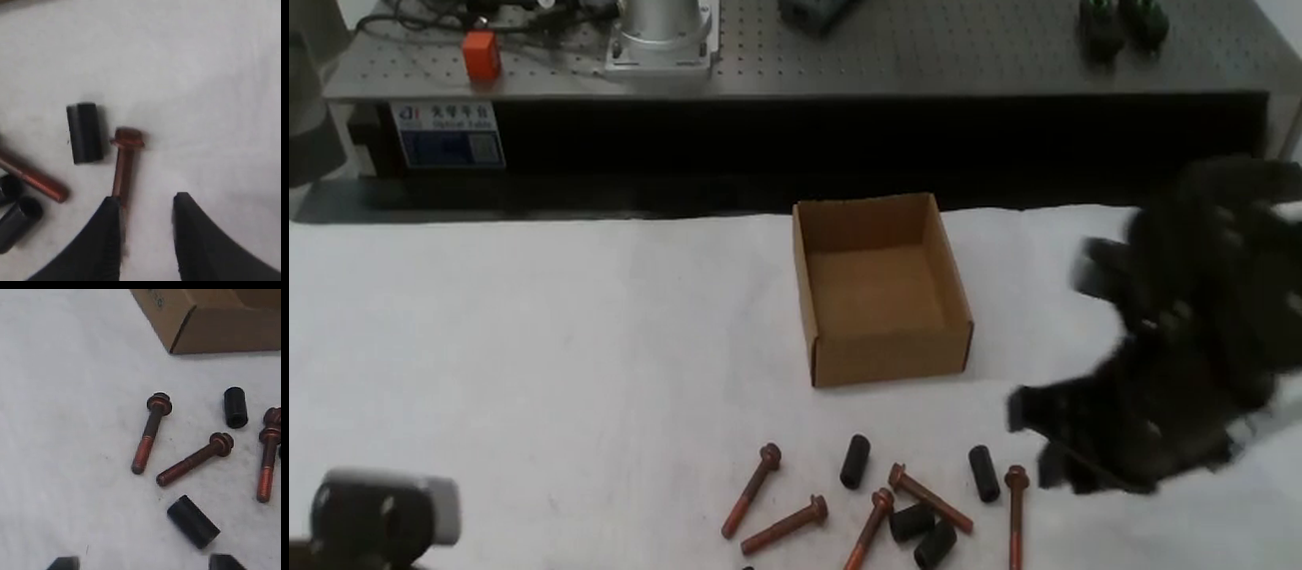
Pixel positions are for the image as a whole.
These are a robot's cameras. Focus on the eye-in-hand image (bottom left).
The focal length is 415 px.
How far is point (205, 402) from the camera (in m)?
0.35
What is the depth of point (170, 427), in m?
0.32
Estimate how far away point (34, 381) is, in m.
0.30
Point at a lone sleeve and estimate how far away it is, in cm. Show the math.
Pixel: (193, 520)
Edges: (173, 503), (211, 541)
Size in the image = √((211 − 173)² + (541 − 503)²) = 54 px
Real size ≈ 3.3 cm
Depth = focal length × real size ÷ size in the image = 415 × 3.3 ÷ 54 = 25.4 cm
